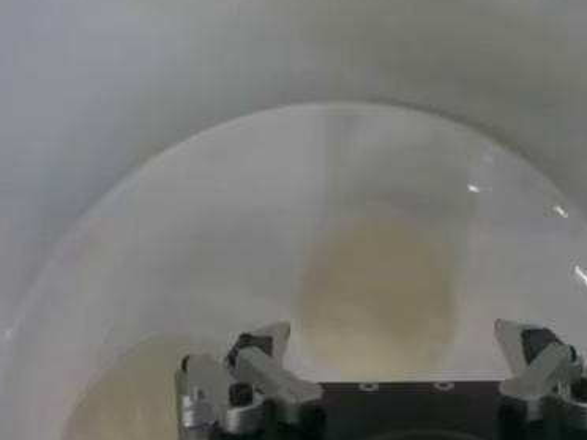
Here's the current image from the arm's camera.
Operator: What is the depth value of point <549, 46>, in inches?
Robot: Point <549, 46> sits about 10.5 in away.
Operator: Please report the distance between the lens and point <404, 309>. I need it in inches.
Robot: Looks like 10.4 in.
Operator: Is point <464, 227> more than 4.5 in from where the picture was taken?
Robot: yep
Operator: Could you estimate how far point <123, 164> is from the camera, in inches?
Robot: About 10.1 in.
